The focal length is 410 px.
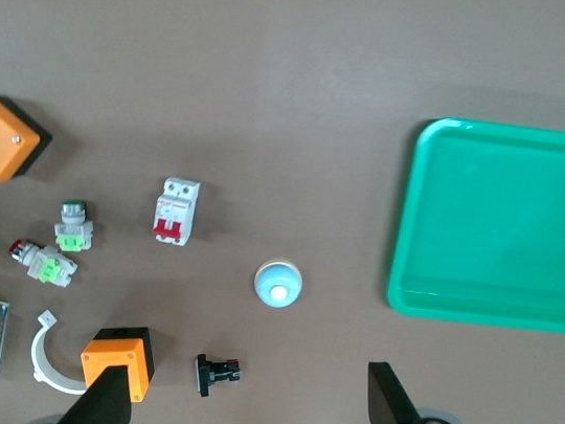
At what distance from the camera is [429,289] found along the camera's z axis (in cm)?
56.9

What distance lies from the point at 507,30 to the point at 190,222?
1.485 feet

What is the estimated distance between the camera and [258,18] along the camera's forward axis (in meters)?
0.485

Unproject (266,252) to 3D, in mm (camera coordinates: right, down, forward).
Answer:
(-22, 56, 553)

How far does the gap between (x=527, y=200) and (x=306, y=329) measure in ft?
1.143

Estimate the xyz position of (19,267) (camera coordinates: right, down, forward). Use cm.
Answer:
(-36.7, 7.7, 55.1)

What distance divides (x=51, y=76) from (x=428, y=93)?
1.530 ft

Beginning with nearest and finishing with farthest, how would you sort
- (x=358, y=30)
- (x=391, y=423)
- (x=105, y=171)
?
1. (x=391, y=423)
2. (x=358, y=30)
3. (x=105, y=171)

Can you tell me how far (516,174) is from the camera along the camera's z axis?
20.99 inches

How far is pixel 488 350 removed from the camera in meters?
0.594

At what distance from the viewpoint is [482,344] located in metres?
0.592

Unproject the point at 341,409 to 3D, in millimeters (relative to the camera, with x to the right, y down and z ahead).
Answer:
(91, 305, 614)

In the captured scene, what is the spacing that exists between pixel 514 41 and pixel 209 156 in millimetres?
398

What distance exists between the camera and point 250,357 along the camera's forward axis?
59.1 centimetres

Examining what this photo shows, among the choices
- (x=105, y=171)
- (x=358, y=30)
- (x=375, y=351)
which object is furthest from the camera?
(x=375, y=351)

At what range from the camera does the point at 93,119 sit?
50.8cm

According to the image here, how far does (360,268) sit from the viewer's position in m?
0.560

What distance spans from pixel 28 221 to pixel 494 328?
0.672m

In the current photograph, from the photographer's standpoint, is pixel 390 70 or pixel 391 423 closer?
pixel 391 423

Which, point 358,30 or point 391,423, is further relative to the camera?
point 358,30

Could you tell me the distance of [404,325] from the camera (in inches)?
22.91

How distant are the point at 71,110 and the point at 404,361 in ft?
1.885

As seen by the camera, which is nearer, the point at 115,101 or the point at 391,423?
the point at 391,423
